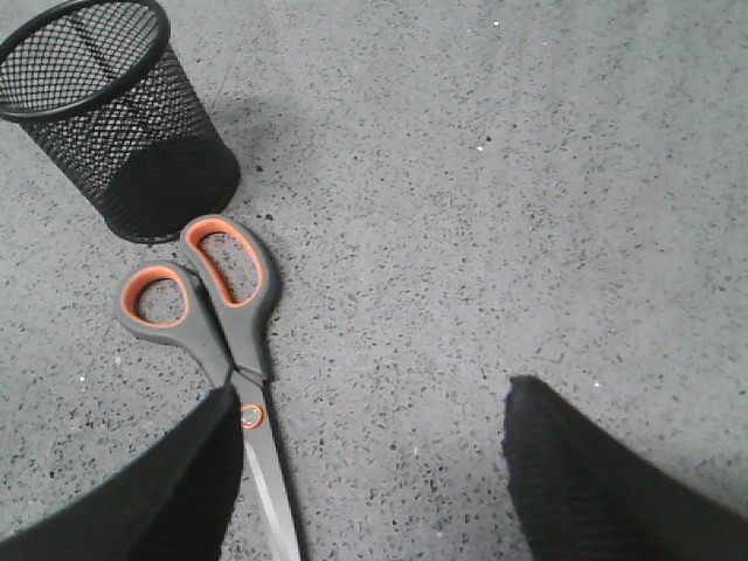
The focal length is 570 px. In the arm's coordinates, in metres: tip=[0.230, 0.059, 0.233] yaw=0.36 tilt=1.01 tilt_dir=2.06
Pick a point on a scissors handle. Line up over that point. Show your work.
Scissors handle: at (242, 318)
Where the gripper would land: (450, 543)
Gap right in the image ≈ -0.087 m
Gap up in the image ≈ 0.100 m
Image right, in the arm's axes = (cos(yaw), sin(yaw)) = (cos(0.36), sin(0.36)) = (0.936, 0.352)
Image up, in the arm's axes = (-sin(yaw), cos(yaw)) = (-0.352, 0.936)
Move = gap right * image right + gap up * image up = -0.087 * (0.936, 0.352) + 0.100 * (-0.352, 0.936) = (-0.117, 0.063) m
New position = tip + move = (0.230, 0.059) + (-0.117, 0.063) = (0.113, 0.122) m
Distance to move = sqrt((-0.117)^2 + 0.063^2) = 0.133 m
Lined up before the move (within 0.02 m)? 0.133 >= 0.02, so no
